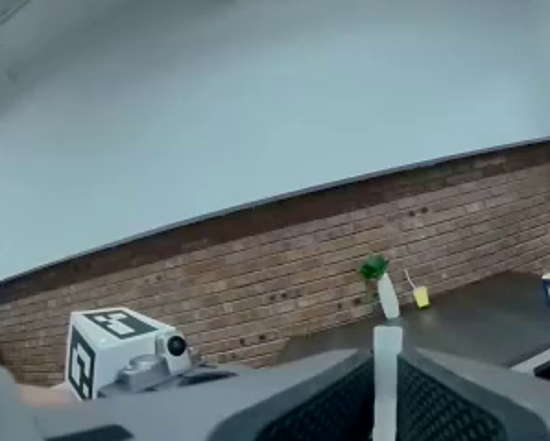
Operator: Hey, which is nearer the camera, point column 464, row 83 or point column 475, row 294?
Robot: Closer: point column 475, row 294
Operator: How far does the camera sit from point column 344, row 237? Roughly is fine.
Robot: Approximately 137 centimetres.
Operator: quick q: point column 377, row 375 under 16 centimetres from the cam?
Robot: yep
